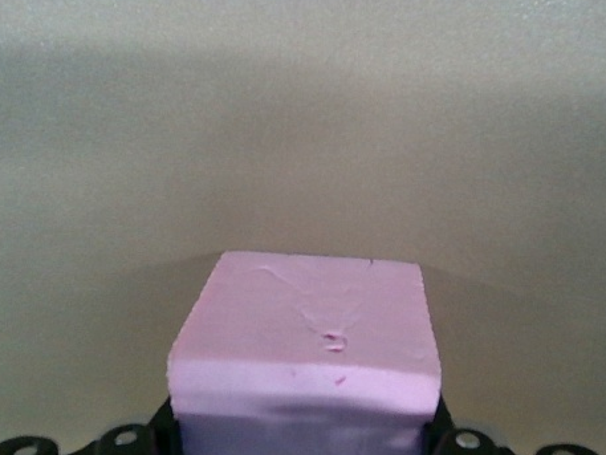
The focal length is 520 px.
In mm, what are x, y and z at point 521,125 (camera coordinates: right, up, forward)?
(63, 29, 143)

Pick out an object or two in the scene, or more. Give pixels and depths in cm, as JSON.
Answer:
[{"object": "pale pink matte foam cube", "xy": [303, 352], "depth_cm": 12.2}]

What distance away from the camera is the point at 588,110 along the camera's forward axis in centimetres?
13.9

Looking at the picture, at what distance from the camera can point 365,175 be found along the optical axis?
154mm

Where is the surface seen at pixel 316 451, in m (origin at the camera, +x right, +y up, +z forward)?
(0.003, -0.055, 0.127)

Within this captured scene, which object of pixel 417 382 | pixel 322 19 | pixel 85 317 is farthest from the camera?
pixel 85 317

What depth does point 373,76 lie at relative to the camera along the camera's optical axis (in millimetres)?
142

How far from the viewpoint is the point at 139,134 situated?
0.512 feet

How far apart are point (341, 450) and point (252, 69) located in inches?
4.07

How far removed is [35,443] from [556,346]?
15.3 cm

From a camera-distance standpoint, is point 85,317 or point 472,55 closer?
point 472,55

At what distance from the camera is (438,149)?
0.15m

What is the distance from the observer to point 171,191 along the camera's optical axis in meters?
0.16

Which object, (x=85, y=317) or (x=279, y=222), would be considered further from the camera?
(x=85, y=317)

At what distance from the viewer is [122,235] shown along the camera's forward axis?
0.17m

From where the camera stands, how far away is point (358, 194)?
0.16m

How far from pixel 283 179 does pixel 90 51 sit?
0.214ft

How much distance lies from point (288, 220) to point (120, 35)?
71mm
